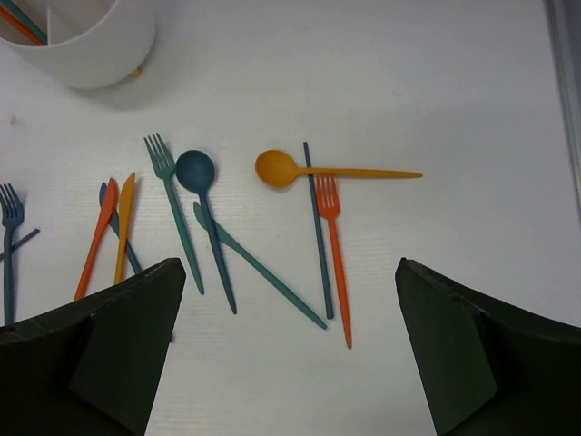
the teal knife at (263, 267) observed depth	0.367 m
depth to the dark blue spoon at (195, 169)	0.374 m
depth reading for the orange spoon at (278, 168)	0.375 m
